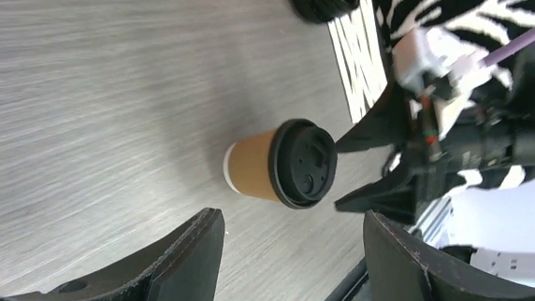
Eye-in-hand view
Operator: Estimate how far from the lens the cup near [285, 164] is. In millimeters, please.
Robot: 332
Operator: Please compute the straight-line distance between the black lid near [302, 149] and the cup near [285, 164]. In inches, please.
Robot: 0.9
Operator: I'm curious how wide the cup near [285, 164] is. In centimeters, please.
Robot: 7.9
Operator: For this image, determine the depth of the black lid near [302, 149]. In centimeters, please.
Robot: 34.1
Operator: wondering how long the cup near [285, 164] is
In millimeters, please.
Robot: 112
